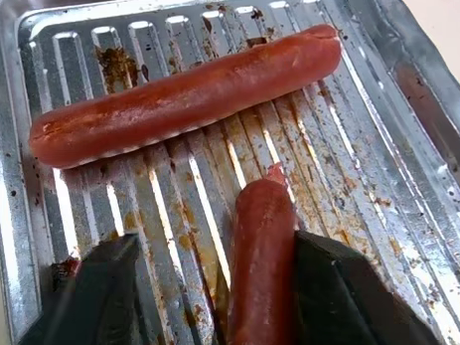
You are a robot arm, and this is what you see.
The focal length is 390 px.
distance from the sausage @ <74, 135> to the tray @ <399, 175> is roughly 4 inches
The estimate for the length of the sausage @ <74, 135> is 4 inches.
